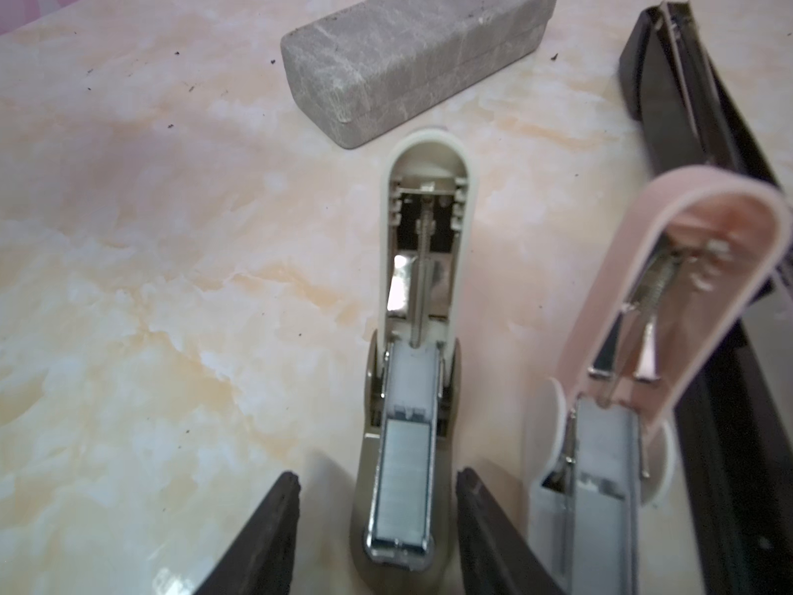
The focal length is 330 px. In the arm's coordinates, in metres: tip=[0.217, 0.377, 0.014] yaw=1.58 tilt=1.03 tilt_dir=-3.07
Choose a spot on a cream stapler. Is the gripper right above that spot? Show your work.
Cream stapler: pixel (401, 531)
Going straight down, the gripper lands at: (370, 488)
Error right in the image: about 0.009 m
Error up in the image: about -0.009 m
Image right, in the arm's axes = (cos(yaw), sin(yaw)) = (cos(1.58), sin(1.58)) = (-0.009, 1.000)
Image up, in the arm's axes = (-sin(yaw), cos(yaw)) = (-1.000, -0.009)
Move = error right * image right + error up * image up = 0.009 * (-0.009, 1.000) + (-0.009) * (-1.000, -0.009) = (0.009, 0.009) m
Goal = tip + move = (0.217, 0.377) + (0.009, 0.009) = (0.226, 0.386) m
Length of the move = sqrt(0.009^2 + 0.009^2) = 0.013 m
Lined up (within 0.02 m)? 0.013 < 0.02, so yes
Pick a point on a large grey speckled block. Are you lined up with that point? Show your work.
Large grey speckled block: pixel (375, 63)
Going straight down, the gripper lands at: (370, 488)
Error right in the image: about 0.005 m
Error up in the image: about 0.168 m
Image right, in the arm's axes = (cos(yaw), sin(yaw)) = (cos(1.58), sin(1.58)) = (-0.009, 1.000)
Image up, in the arm's axes = (-sin(yaw), cos(yaw)) = (-1.000, -0.009)
Move = error right * image right + error up * image up = 0.005 * (-0.009, 1.000) + 0.168 * (-1.000, -0.009) = (-0.168, 0.003) m
Goal = tip + move = (0.217, 0.377) + (-0.168, 0.003) = (0.049, 0.380) m
Length of the move = sqrt((-0.168)^2 + 0.003^2) = 0.168 m
Lined up (within 0.02 m)? 0.168 >= 0.02, so no
